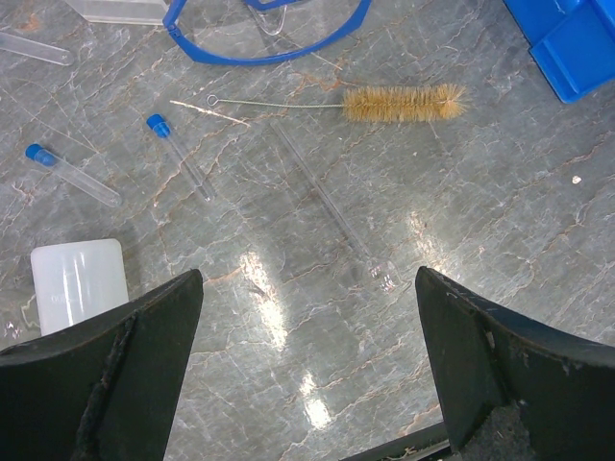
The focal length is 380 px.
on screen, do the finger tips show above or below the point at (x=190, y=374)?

above

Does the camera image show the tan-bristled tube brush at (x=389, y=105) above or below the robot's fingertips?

above

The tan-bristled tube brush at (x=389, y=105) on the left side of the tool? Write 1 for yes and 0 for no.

0

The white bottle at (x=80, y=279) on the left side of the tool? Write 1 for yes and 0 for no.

1

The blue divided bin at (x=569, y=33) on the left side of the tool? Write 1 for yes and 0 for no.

0

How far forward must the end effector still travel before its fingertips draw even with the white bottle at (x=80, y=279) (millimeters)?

66 mm

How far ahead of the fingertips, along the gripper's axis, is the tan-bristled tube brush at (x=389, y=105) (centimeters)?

18.2 cm

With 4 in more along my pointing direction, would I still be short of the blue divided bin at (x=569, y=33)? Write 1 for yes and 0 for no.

1

